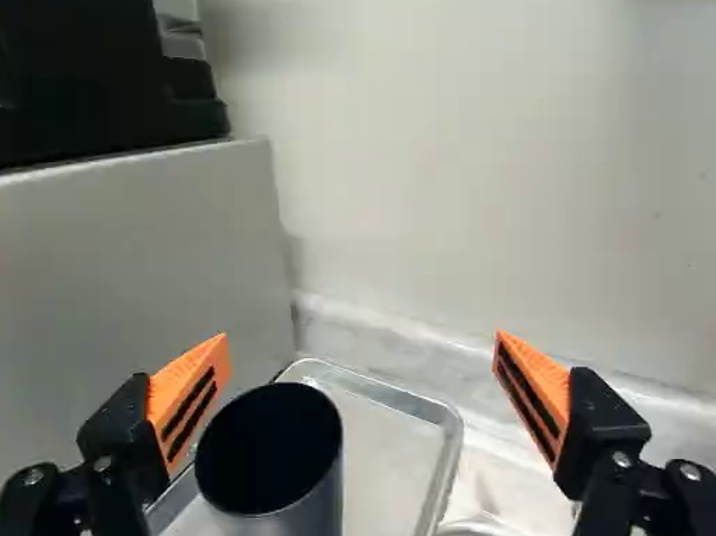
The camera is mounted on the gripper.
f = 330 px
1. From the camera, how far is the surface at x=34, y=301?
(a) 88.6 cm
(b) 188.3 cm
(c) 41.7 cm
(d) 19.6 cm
d
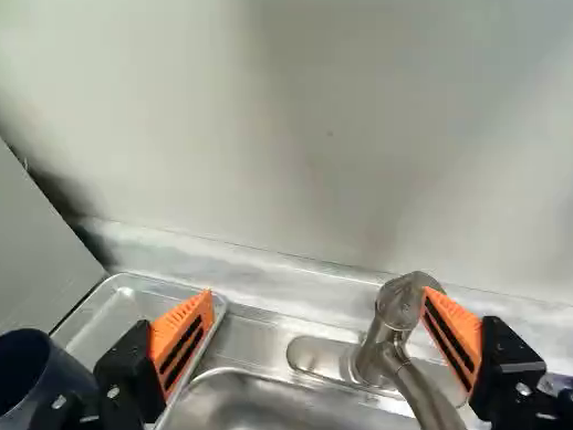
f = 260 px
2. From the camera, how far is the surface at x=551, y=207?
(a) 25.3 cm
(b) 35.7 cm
a
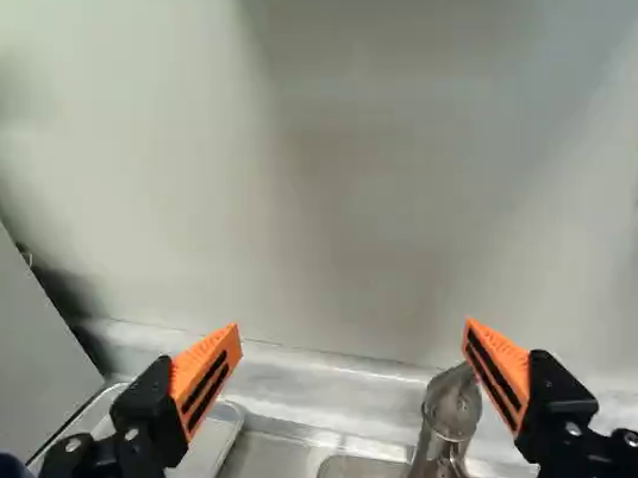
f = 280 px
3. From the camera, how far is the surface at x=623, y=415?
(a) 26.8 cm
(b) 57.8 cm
a
